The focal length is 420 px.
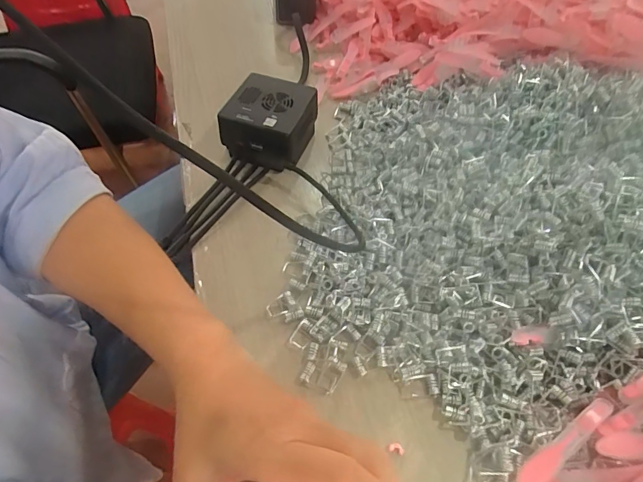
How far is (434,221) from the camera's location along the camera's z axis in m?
0.348

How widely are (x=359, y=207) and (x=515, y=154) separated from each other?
0.143 meters

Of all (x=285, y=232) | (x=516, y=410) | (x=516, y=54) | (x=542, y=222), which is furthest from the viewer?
(x=516, y=54)

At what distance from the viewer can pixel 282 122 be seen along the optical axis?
392 mm

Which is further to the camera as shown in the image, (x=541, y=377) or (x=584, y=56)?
(x=584, y=56)

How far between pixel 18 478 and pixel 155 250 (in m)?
0.159

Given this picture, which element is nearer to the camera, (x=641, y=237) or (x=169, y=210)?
(x=641, y=237)

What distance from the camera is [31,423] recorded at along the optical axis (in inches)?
10.53

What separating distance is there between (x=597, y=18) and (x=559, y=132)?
147 millimetres

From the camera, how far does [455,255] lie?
32.9cm

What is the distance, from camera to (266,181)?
410 millimetres

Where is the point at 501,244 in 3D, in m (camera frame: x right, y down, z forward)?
(0.138, 0.003, 0.324)

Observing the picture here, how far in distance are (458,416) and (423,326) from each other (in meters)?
0.065

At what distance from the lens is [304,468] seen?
199 mm

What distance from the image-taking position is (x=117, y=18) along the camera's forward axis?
126.3cm

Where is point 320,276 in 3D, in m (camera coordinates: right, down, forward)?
(-0.001, 0.028, 0.337)

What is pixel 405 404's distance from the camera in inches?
11.37

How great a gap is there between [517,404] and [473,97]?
0.284m

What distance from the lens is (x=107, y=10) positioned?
4.106 ft

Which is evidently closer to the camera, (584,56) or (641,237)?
(641,237)

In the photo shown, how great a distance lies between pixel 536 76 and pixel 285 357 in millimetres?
348

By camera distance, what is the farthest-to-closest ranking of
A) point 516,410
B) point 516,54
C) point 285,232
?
point 516,54 > point 285,232 > point 516,410

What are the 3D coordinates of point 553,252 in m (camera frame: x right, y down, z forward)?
(0.173, 0.009, 0.315)
